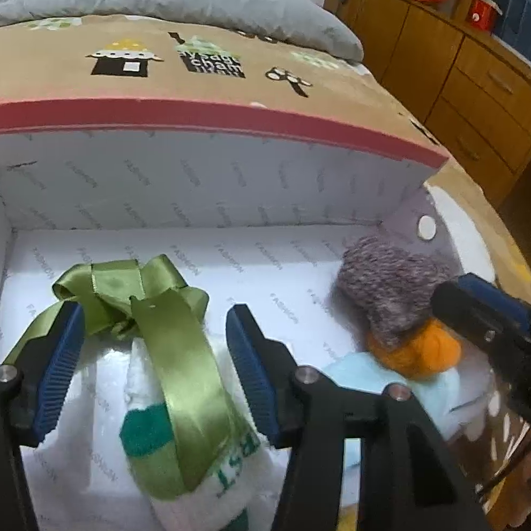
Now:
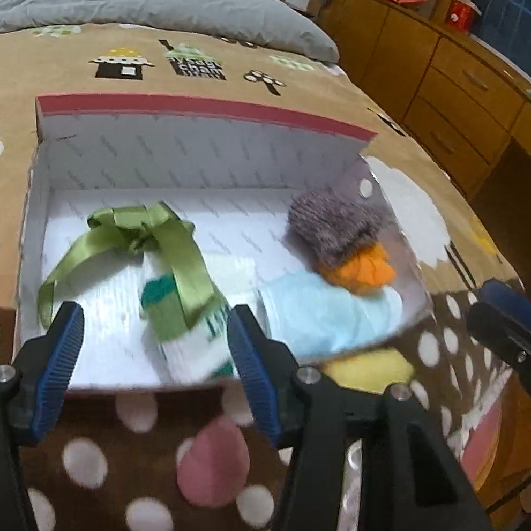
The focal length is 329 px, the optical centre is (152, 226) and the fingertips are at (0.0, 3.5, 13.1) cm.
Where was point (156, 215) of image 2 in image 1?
[152, 278]
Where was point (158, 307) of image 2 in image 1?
[147, 465]
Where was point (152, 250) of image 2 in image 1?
[146, 339]
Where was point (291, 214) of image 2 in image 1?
[344, 270]
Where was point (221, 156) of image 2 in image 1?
[247, 185]
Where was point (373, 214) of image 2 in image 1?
[441, 271]
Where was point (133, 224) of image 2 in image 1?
[118, 294]
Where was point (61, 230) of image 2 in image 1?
[23, 293]
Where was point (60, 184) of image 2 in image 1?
[24, 223]
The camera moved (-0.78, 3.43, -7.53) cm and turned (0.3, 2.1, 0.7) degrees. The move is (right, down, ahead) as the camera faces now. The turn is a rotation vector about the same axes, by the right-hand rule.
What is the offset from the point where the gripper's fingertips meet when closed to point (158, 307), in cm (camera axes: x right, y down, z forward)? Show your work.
Match in image 1: (147, 465)
Lens distortion: too large to triangulate
Estimated depth ≈ 15.7 cm
Right of the camera = (x - centre x) · depth / focal length = (158 - 152) · 15.7 / 329 = 0.3 cm
Down from the camera = (y - centre y) · depth / focal length = (307 - 226) · 15.7 / 329 = 3.9 cm
Offset = (right, down, depth) - fingertips = (0.3, 3.9, 15.7) - (0.0, 3.5, 13.1) = (0.3, 0.4, 2.6) cm
Would closing now pinch that exact spot? no
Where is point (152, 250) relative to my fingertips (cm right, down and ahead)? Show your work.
Match in image 1: (146, 339)
Lens distortion: small
With the camera's turn undone = (146, 339) rotated by (-0.3, -2.1, -0.7) degrees = (135, 341)
Parallax in y = 341 - 250 = 91 px
Pixels from centre = 341 - 226 = 115 px
Depth = (focal length · move down - pixels from centre · move ahead) / parallax = (329 · 3.43 - 115 · (-7.53)) / 91 = (1128.47 - (-865.95)) / 91 = 1994.42 / 91 = 21.9 cm
Right of the camera = (x - centre x) · depth / focal length = (152 - 152) · 21.9 / 329 = 0.0 cm
Down from the camera = (y - centre y) · depth / focal length = (250 - 226) · 21.9 / 329 = 1.6 cm
Offset = (right, down, depth) - fingertips = (0.0, 1.6, 21.9) - (0.0, 3.5, 13.1) = (0.0, -1.9, 8.8) cm
Would closing now pinch that exact spot? no
